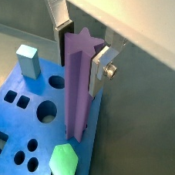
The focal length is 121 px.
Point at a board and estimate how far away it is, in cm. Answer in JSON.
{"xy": [16, 121], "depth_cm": 24.3}
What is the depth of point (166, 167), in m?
0.159
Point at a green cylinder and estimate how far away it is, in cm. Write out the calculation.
Position in the image: (64, 163)
Edges: (49, 166), (76, 166)
Size in pixels = 76 - 49 = 27 px
Physical size ~ 3.7 cm
Depth = focal length * physical size / size in pixels = 121 * 3.7 / 27 = 16.6 cm
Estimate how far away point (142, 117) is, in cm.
21.7
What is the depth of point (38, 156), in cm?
21.5
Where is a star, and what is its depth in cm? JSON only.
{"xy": [78, 82], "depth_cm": 14.7}
